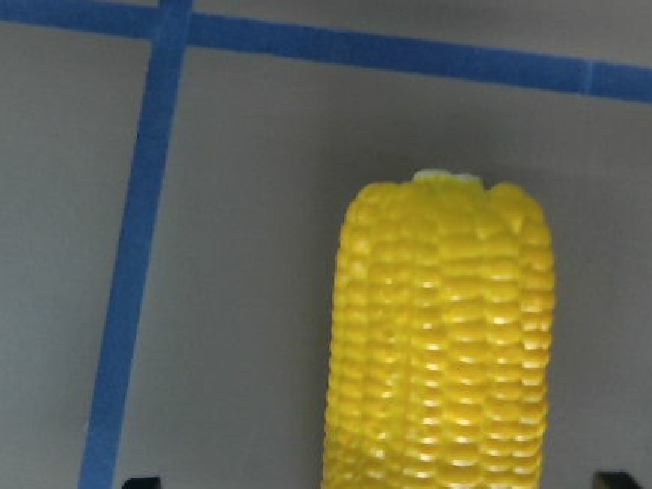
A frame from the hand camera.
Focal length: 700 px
Which of the two, point (260, 15) or the cob near (441, 391), is further from the camera?

point (260, 15)

Is point (257, 390) more than 500 mm from where the picture was taken?

nope

Range to point (260, 346)? [millimeters]

194 mm

Please report how much more distance separates the camera from point (616, 317) than from point (441, 190). [millimeters]

35 mm

i need the depth for point (240, 169)
[millimeters]

196 mm

Could you estimate how far point (574, 27) is from the camera? [millimeters]

190 mm

